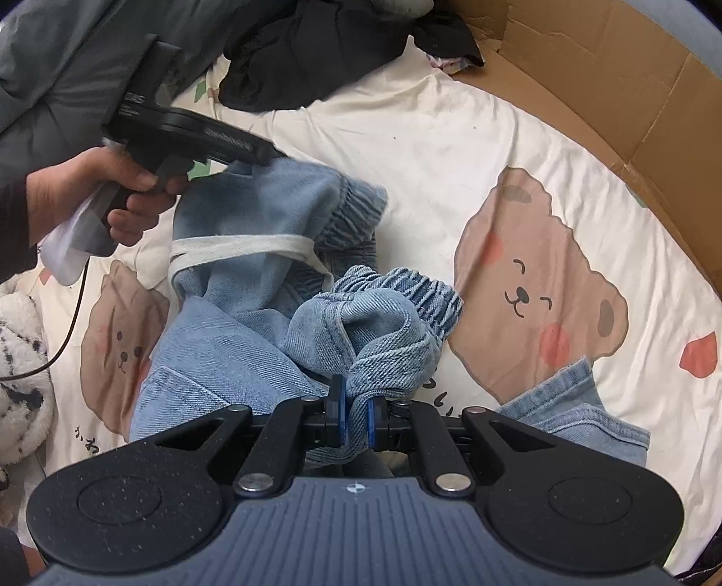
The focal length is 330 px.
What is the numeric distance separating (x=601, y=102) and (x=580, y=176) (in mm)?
156

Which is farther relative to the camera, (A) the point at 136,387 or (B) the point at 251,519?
(A) the point at 136,387

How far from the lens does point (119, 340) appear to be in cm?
29.5

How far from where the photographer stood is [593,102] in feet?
1.062

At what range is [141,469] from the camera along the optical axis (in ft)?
0.171

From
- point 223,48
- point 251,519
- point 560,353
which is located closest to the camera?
point 251,519

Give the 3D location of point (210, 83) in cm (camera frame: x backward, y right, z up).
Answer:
(-43.8, -25.0, 37.8)

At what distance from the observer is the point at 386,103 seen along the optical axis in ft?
1.206

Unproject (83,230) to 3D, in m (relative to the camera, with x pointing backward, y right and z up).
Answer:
(-0.213, -0.238, 0.065)

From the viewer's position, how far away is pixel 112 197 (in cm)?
21.8

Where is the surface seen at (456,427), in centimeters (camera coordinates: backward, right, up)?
(-8.3, 2.7, -3.3)

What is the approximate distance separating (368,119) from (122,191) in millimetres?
290

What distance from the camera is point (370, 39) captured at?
0.326m

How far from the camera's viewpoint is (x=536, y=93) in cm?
39.0

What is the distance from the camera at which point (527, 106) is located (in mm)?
380

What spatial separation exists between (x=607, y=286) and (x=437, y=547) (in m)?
0.328

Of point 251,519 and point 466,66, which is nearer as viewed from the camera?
point 251,519

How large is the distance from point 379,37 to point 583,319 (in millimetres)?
403

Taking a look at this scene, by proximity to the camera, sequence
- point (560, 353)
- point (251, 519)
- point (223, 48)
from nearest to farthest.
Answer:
1. point (251, 519)
2. point (560, 353)
3. point (223, 48)

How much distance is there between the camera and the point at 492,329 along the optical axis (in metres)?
0.263

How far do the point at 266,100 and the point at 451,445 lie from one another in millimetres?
440

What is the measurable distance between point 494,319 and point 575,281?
96 millimetres

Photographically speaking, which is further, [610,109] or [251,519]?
[610,109]
